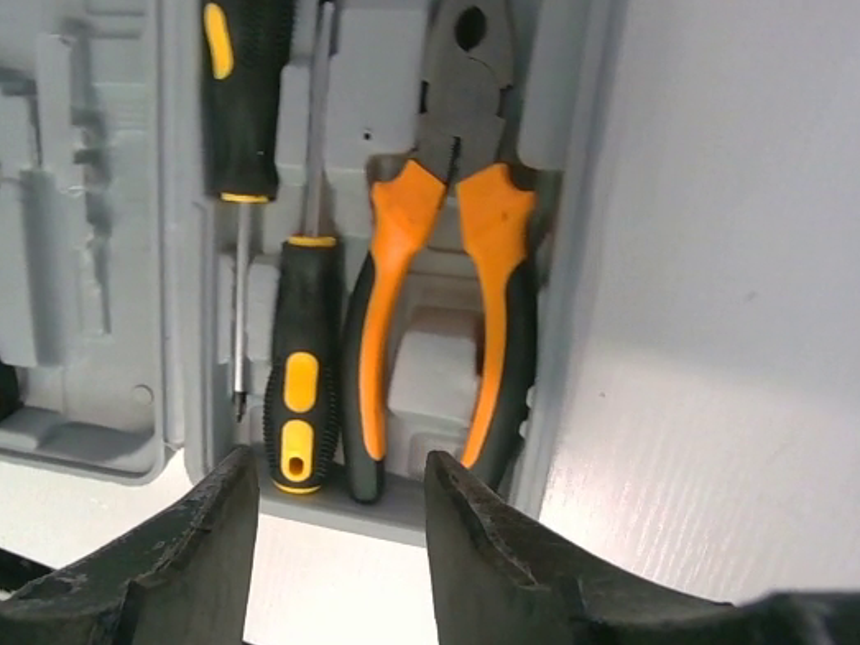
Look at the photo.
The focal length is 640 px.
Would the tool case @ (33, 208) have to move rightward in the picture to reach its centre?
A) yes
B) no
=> A
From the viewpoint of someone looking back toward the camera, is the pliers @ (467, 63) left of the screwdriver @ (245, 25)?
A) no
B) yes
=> B
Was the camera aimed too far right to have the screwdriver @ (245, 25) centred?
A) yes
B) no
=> A
